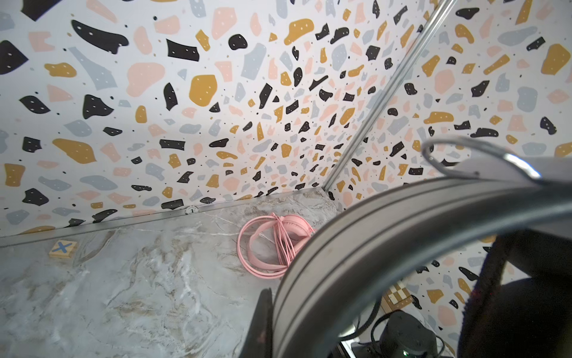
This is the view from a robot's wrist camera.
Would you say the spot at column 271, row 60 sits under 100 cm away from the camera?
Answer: Yes.
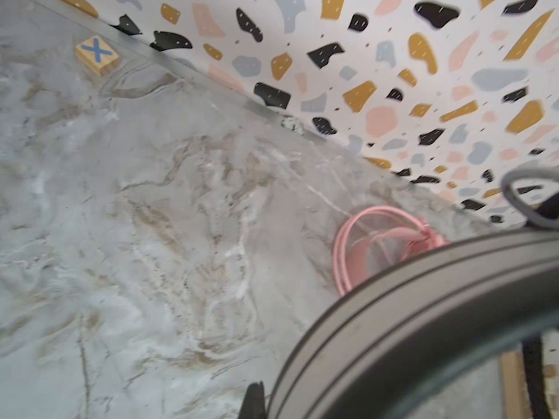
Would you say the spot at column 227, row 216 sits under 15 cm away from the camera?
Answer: No.
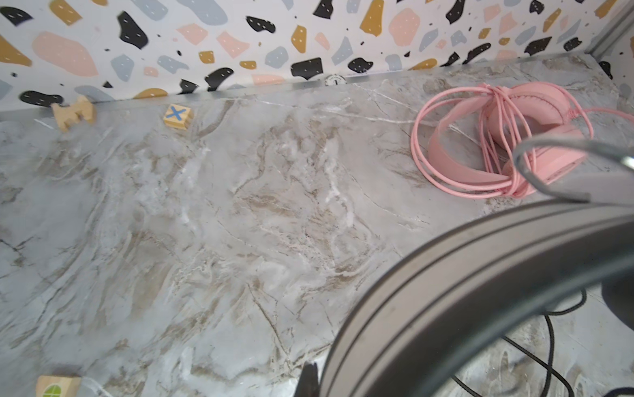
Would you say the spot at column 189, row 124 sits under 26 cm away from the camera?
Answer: No.
